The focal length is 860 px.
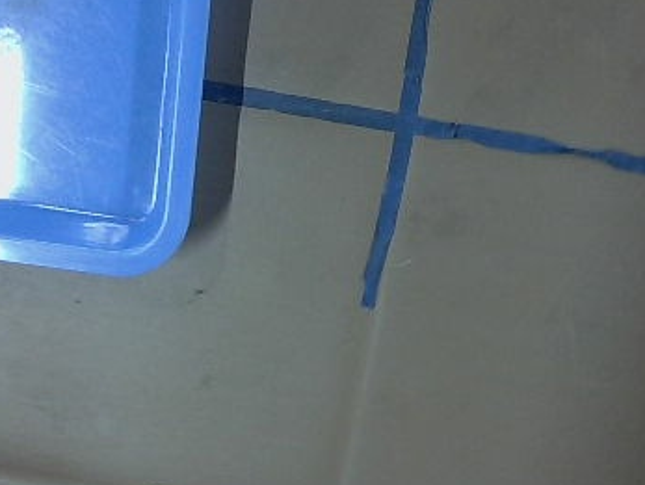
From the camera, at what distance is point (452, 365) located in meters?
0.475

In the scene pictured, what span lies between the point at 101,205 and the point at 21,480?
0.174 m

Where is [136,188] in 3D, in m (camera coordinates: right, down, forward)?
(-0.099, -0.029, 0.464)

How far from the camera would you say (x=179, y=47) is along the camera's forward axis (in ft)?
1.372

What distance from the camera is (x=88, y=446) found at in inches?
19.94

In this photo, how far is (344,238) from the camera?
1.515 feet

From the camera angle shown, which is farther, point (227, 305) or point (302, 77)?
point (227, 305)

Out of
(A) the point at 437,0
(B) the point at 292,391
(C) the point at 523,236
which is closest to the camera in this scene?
(A) the point at 437,0

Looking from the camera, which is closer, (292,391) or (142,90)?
(142,90)

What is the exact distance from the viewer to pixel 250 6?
0.435 meters

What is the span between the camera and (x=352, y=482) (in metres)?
0.498

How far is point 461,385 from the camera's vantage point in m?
0.478

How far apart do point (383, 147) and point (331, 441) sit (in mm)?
171

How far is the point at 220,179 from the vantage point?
1.506ft

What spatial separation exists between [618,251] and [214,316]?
22.2cm

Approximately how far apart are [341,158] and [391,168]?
1.06 inches

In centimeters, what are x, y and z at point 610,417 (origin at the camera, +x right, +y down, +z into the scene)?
(16.1, 9.8, 47.5)

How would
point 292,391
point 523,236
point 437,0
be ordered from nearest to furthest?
1. point 437,0
2. point 523,236
3. point 292,391

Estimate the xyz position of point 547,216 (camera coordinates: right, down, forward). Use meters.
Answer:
(0.119, -0.014, 0.449)

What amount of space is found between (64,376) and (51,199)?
0.102 meters

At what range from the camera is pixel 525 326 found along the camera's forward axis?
0.466 m

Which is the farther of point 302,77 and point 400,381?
point 400,381

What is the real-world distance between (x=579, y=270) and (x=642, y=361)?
0.064 metres
